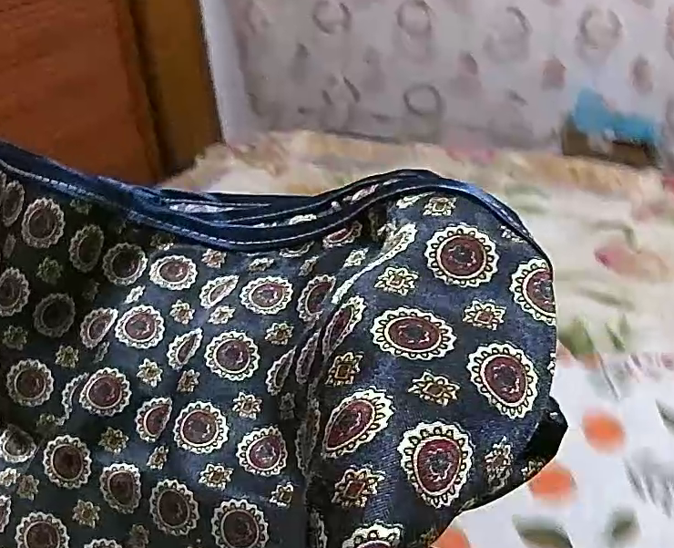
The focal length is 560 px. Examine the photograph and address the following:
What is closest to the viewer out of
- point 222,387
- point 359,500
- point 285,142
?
point 359,500

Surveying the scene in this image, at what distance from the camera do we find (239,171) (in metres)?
1.391

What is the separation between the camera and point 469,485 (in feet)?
0.326

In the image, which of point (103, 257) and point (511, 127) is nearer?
point (103, 257)

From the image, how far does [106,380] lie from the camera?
0.174m

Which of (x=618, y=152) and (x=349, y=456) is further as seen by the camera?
(x=618, y=152)

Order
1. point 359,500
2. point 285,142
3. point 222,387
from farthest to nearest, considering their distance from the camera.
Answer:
point 285,142
point 222,387
point 359,500

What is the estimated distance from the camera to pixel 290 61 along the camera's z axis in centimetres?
202.6

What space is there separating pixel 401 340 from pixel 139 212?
0.114m

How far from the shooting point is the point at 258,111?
2.152 metres

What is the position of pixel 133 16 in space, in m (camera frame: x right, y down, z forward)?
(-0.541, -0.715, 1.383)

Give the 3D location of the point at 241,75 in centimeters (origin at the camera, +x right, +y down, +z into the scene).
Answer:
(-36.1, -77.5, 210.9)

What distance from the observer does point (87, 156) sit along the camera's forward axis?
4.324 ft

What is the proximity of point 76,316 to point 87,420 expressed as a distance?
0.038m

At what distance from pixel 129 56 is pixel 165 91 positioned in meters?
0.196

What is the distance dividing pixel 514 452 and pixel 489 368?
18mm

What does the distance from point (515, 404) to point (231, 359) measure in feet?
0.284

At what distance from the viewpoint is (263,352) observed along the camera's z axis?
6.33 inches

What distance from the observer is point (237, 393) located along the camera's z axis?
0.521 ft

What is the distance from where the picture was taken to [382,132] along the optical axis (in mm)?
2026

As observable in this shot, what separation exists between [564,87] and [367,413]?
1908 millimetres

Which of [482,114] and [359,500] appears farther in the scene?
[482,114]

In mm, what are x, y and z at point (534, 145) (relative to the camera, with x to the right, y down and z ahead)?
(665, -456, 1856)
